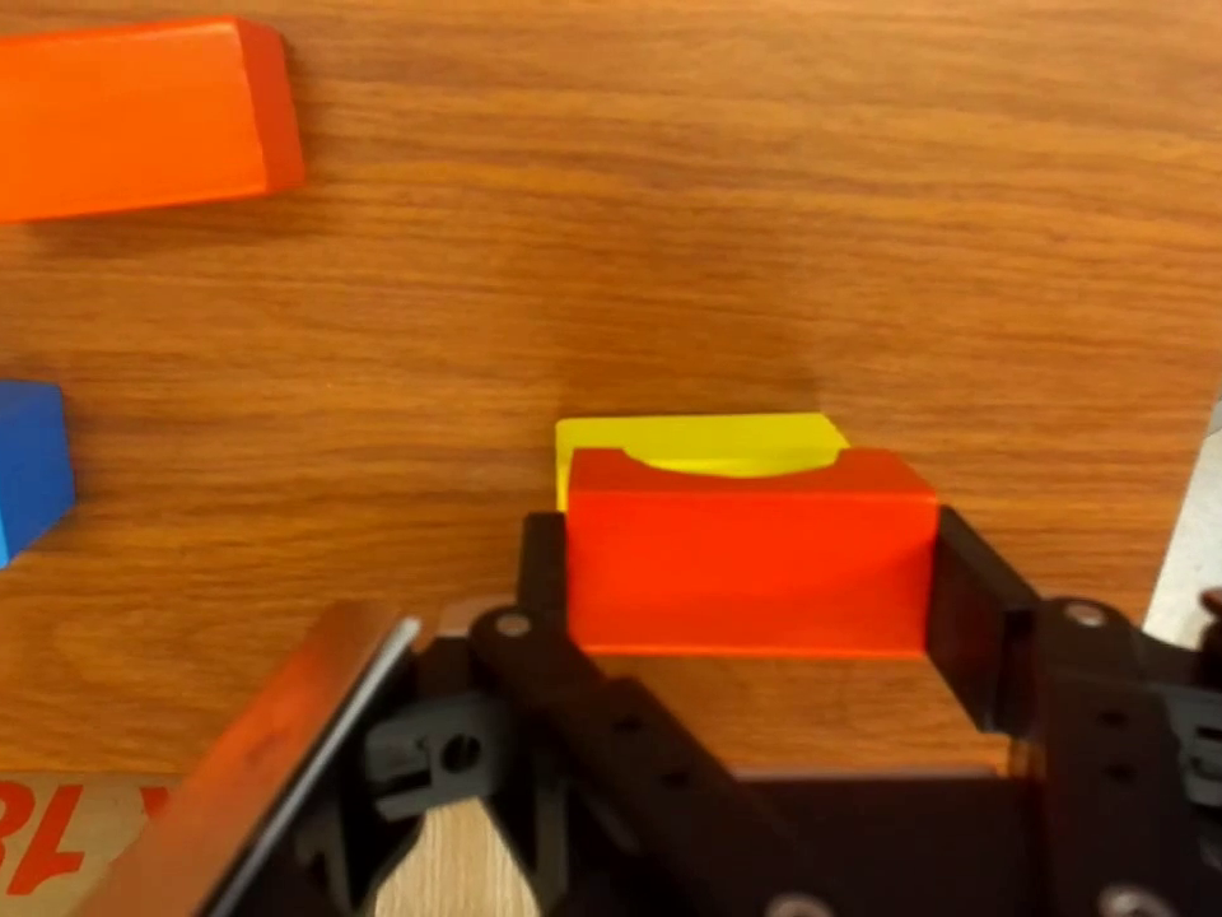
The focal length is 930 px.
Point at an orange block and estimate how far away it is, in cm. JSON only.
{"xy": [722, 564], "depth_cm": 15.8}
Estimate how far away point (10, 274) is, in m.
0.193
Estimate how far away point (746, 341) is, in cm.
20.6
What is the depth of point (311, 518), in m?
0.216
